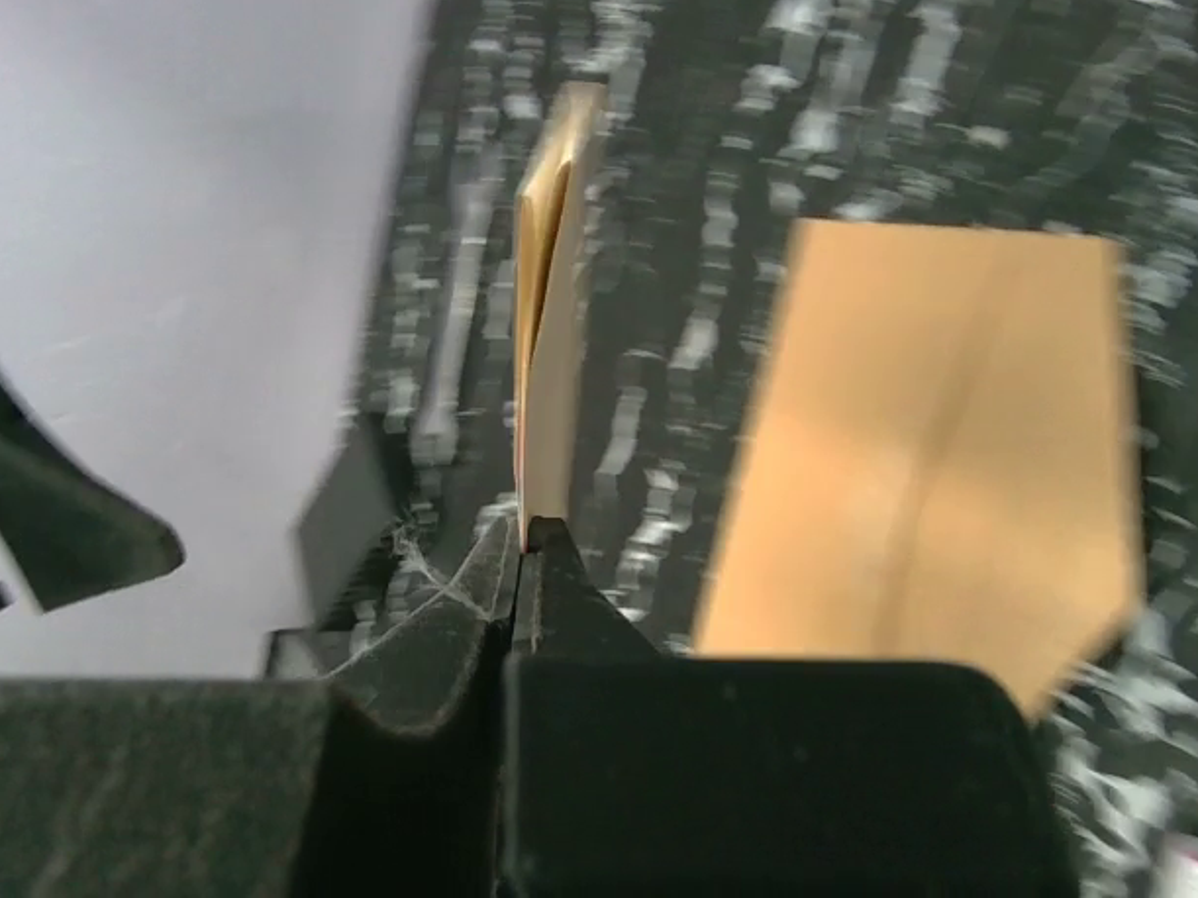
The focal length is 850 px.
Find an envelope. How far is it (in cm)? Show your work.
Position in the image: (930, 524)
Endpoints: (747, 419), (1135, 490)
Size in pixels = √((1135 − 747)² + (490 − 419)²) = 394 px
Physical size ≈ 15.4 cm
Distance = focal length × physical size ÷ size in pixels = 850 × 15.4 ÷ 394 = 33.2 cm
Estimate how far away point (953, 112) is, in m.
0.326
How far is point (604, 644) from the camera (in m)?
0.088
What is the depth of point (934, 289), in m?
0.324
